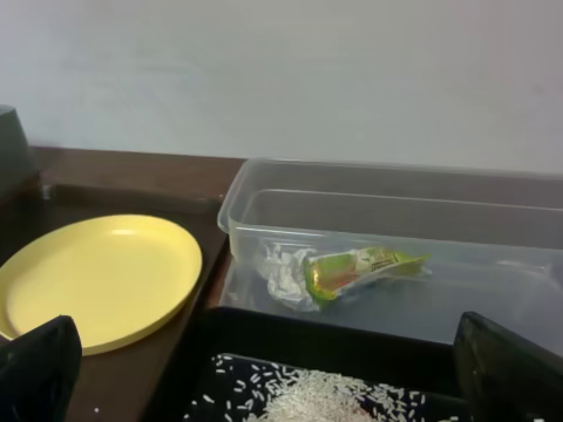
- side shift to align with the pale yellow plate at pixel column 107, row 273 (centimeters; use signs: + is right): -14.9
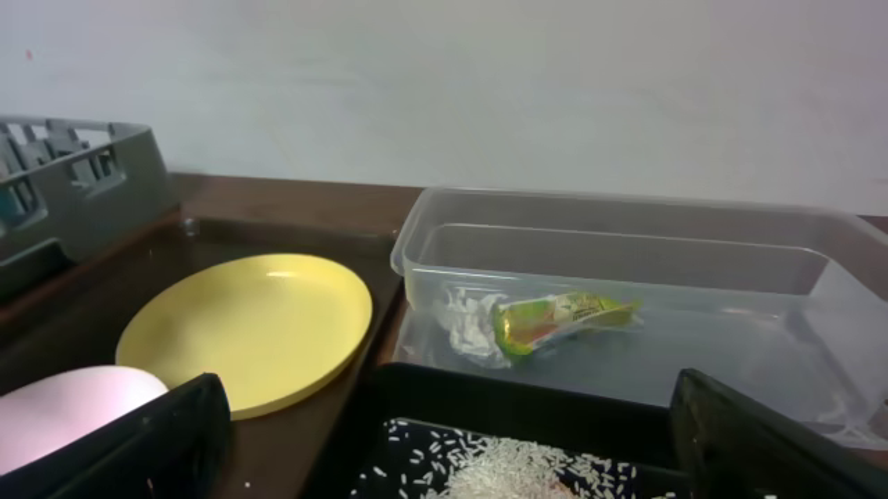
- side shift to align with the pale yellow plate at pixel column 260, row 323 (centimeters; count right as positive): -14.8
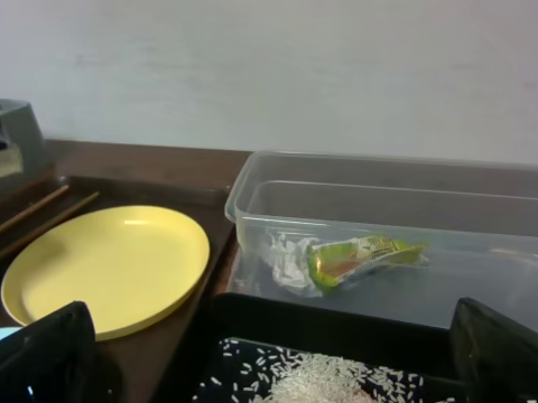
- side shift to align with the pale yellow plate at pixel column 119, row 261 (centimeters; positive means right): -14.8
